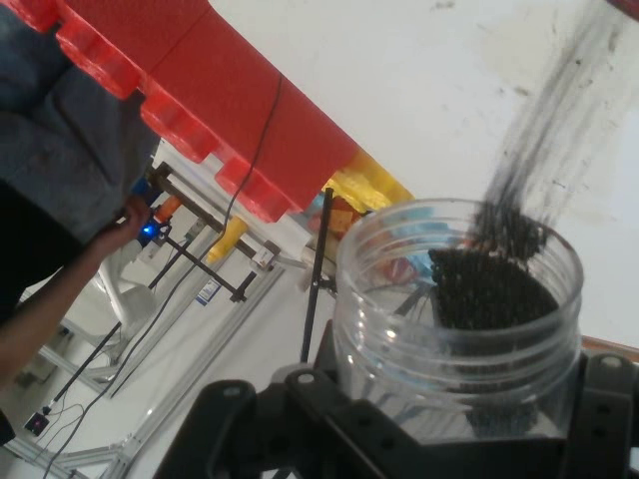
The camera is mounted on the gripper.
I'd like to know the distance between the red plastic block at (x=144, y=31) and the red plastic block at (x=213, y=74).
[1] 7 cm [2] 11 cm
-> 2
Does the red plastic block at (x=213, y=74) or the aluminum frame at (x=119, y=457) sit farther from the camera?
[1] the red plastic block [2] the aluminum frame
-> 2
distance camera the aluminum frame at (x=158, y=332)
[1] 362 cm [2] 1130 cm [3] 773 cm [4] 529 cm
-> 1
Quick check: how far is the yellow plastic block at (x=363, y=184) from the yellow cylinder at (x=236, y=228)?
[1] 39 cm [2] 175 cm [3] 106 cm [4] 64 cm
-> 3
